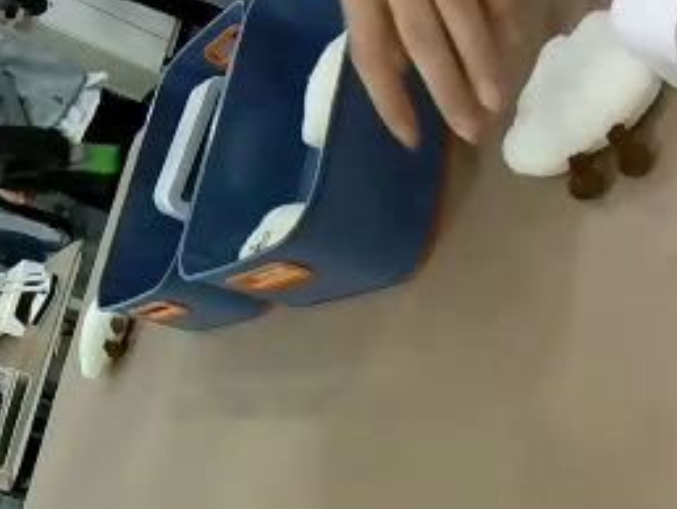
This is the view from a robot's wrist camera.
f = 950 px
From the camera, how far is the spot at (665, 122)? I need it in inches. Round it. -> Approximately 18 in.
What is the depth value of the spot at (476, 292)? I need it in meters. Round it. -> I'd say 0.56 m.
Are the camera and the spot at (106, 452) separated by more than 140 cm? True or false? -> False
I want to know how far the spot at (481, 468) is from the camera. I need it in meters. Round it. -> About 0.50 m.
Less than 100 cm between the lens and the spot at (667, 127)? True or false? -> True
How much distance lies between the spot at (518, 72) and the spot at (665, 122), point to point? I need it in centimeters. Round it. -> Approximately 15 cm.
